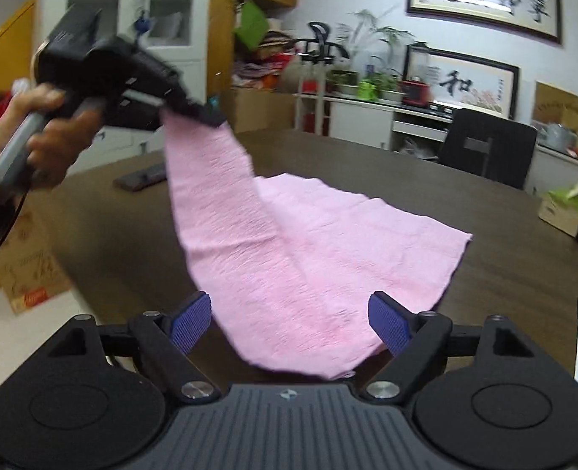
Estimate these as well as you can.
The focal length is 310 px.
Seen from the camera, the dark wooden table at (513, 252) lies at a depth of 363 millimeters.
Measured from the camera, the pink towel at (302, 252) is 335 millimeters away.
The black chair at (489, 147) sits 1053 millimeters from the camera.
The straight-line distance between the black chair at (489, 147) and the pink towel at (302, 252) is 1142 millimeters.
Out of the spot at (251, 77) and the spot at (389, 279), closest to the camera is the spot at (389, 279).
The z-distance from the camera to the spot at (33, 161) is 172 millimeters.
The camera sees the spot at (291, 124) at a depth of 2075 millimeters.
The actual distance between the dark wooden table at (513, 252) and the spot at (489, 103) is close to 1891 millimeters.
